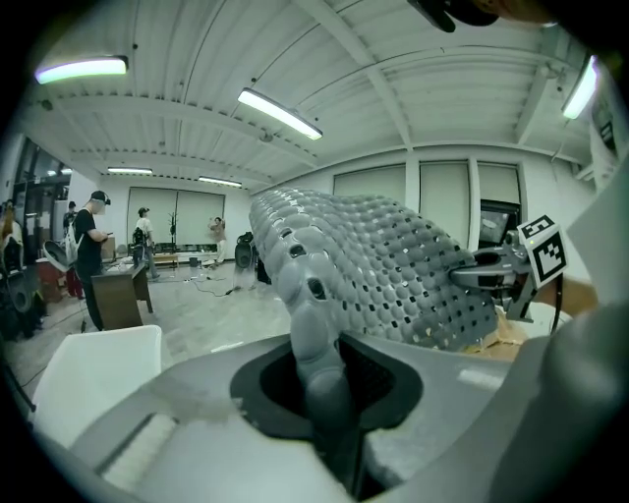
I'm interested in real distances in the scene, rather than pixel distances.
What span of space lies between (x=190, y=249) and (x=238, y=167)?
3348 millimetres

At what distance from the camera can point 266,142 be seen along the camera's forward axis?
6.330ft

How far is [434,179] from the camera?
5.916ft

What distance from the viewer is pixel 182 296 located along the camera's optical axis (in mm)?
2026

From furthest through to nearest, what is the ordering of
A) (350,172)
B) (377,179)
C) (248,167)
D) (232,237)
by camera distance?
1. (232,237)
2. (248,167)
3. (350,172)
4. (377,179)

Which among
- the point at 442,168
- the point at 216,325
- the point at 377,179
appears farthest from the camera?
the point at 377,179

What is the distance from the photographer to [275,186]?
425.1 cm

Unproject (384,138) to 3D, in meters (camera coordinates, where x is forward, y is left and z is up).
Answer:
(1.919, -1.096, 1.890)

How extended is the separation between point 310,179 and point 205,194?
3.903 metres

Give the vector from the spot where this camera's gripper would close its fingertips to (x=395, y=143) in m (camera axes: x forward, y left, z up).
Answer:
(1.730, -1.215, 1.779)

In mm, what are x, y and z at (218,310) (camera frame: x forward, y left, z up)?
(1844, 1431, -829)

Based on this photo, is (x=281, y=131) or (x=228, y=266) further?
(x=228, y=266)

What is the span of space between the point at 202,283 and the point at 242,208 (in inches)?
127.85

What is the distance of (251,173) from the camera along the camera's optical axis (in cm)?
361.9

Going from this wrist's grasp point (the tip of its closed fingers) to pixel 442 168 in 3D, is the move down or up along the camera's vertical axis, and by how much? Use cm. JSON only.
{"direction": "up", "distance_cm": 138.2}

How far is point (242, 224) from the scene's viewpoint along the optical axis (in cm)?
512.0

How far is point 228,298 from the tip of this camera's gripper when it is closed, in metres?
2.778

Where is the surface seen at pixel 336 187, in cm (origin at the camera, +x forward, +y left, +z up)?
(302.5, -41.8, 144.9)

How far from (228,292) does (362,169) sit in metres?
3.468

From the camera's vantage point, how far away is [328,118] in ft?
5.461

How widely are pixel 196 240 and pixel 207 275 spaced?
2.109 meters

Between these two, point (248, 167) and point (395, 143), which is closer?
point (395, 143)

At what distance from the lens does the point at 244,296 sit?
2.472 meters

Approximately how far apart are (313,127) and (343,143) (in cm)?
96.4

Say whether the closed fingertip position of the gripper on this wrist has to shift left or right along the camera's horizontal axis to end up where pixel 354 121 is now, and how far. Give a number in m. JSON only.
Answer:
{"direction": "right", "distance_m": 0.522}

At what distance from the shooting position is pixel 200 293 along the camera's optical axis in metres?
2.297

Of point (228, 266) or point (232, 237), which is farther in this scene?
point (232, 237)
